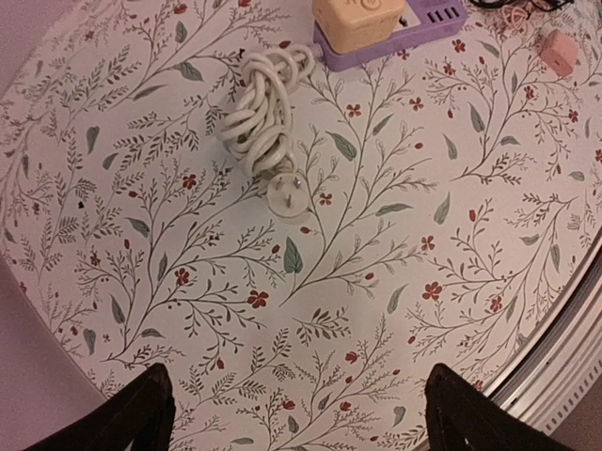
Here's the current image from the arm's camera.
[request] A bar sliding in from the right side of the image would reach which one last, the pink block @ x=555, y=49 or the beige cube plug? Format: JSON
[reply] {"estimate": "the beige cube plug"}
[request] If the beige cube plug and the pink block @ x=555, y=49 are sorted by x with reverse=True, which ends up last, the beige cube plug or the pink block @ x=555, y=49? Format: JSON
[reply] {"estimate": "the beige cube plug"}
